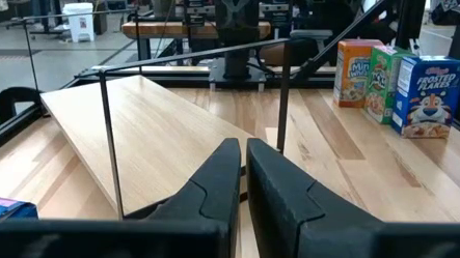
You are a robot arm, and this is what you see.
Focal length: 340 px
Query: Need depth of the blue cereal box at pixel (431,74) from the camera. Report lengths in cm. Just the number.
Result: 49.9
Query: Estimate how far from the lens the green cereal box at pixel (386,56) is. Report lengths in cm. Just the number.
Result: 56.0
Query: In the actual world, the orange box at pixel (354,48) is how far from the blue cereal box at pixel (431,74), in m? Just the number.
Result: 0.148
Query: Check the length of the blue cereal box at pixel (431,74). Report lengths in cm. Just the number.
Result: 12.8
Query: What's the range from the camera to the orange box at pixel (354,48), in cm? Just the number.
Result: 61.9
